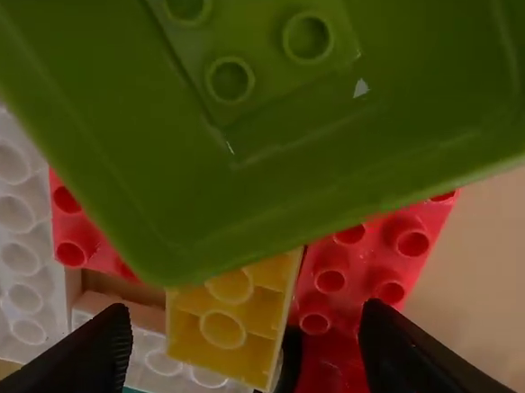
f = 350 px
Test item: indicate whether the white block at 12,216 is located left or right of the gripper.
I'm going with left.
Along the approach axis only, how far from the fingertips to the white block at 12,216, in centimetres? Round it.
2 cm ahead.
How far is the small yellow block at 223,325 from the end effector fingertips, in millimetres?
That's about 7 mm.
